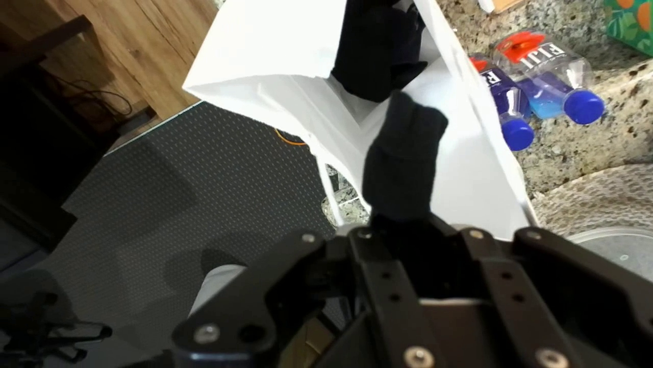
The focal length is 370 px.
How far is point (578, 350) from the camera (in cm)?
7.6
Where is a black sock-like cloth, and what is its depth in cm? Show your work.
Pixel: (403, 158)
Opposite edges: (368, 150), (436, 163)
Apparent size = sqrt((436 - 368)**2 + (163 - 150)**2) = 69 px
Real size ~ 2.5 cm
Depth = focal length * real size / apparent size = 370 * 2.5 / 69 = 13.4 cm
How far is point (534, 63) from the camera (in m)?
0.417
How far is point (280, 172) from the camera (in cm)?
162.4
